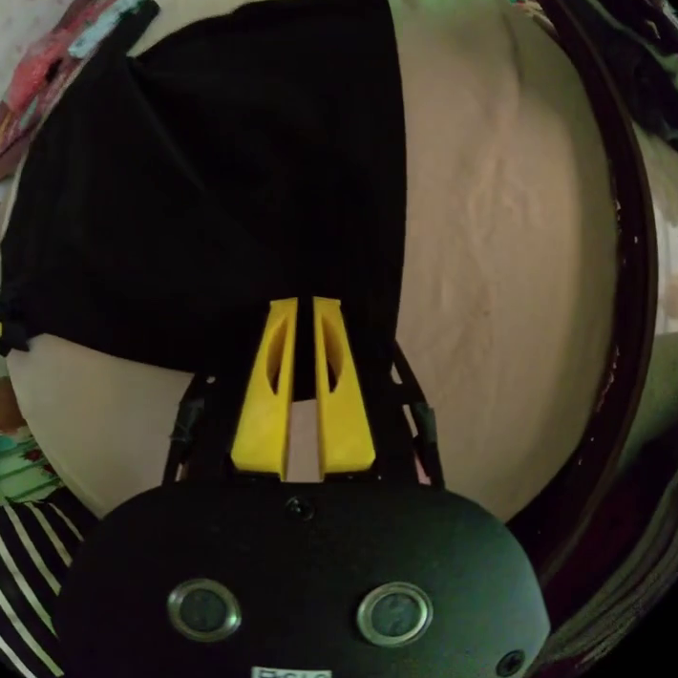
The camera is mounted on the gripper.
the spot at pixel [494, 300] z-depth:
19 cm
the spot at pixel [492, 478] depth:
21 cm
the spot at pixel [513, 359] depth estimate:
20 cm
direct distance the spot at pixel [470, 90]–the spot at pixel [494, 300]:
20 cm
